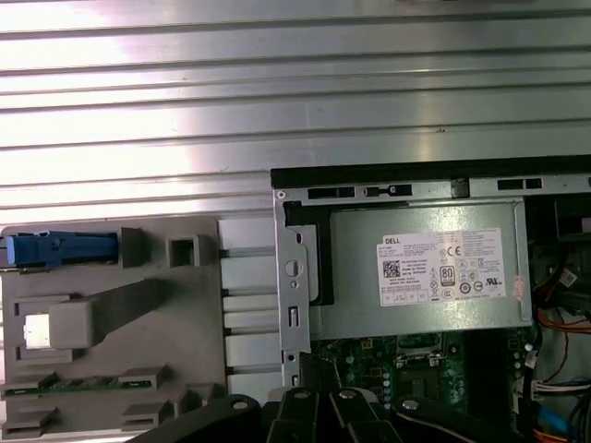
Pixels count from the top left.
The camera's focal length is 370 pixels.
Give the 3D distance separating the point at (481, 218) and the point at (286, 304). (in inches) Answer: ~5 inches.
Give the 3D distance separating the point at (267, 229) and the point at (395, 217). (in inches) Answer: ~7 inches.
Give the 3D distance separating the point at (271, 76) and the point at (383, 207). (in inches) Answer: ~9 inches.
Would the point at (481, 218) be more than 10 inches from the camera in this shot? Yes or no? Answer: No.
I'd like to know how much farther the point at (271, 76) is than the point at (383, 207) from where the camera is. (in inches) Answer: ~6 inches.
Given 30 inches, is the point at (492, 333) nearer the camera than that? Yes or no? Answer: Yes.
